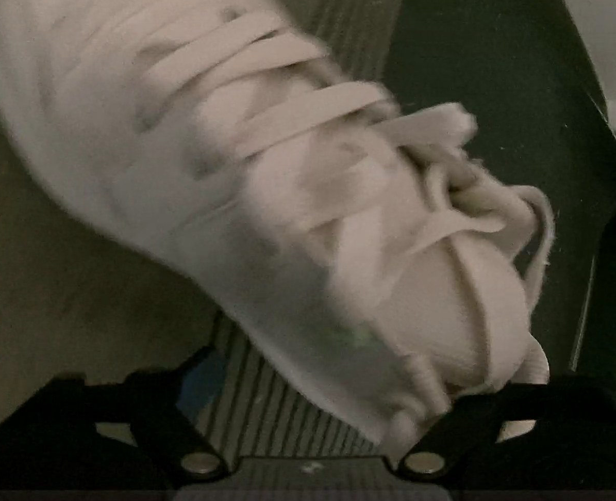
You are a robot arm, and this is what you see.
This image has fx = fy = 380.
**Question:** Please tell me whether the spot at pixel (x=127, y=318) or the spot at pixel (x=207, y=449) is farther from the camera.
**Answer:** spot at pixel (x=127, y=318)

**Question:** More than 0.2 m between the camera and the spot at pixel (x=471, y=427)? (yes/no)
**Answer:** No

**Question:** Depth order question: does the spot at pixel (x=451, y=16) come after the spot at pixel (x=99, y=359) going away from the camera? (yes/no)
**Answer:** Yes

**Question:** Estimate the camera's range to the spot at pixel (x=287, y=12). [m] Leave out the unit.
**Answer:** 0.176

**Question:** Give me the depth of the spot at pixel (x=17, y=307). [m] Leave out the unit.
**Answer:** 0.110

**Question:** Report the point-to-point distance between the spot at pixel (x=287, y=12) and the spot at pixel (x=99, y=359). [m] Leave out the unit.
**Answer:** 0.187

